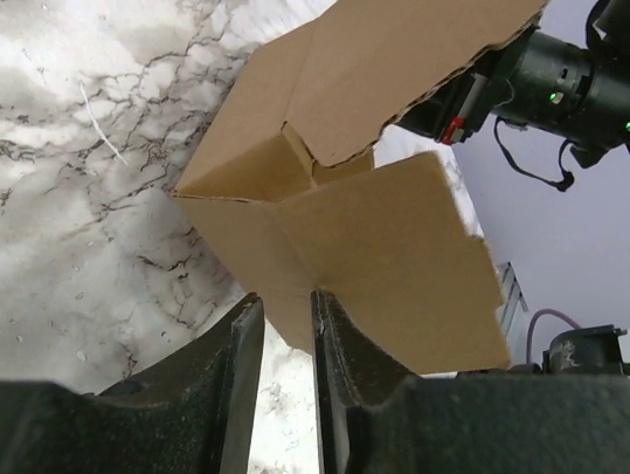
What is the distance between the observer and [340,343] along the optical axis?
0.097 metres

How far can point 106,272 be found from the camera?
0.648 feet

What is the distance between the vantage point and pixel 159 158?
238 millimetres

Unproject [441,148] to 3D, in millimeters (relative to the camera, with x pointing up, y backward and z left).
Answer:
(126, -653, -179)

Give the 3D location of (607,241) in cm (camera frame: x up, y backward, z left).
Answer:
(-0.7, -67.9, -43.4)

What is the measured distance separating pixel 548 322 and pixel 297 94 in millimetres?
738

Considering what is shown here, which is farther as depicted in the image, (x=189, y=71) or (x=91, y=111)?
(x=189, y=71)

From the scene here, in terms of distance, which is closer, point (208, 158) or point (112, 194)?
point (208, 158)

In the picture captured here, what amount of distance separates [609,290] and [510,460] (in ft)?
2.625

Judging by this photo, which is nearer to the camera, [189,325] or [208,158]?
[208,158]

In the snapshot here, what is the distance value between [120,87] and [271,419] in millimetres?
193

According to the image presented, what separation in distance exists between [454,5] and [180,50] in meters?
0.193

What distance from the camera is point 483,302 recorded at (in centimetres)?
14.0

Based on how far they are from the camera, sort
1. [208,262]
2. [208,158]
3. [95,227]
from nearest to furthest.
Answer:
[208,158]
[95,227]
[208,262]

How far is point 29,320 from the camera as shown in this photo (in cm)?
16.7

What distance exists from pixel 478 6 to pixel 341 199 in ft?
0.201

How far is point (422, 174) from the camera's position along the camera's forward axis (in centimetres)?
11.9

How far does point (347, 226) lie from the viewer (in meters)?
0.136

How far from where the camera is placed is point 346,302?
0.155 meters

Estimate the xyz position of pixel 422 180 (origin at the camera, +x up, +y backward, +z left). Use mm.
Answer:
(15, -121, -28)

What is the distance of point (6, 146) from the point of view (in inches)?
6.98

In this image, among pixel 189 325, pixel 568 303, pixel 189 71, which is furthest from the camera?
pixel 568 303

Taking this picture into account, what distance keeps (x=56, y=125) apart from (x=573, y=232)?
0.715 meters
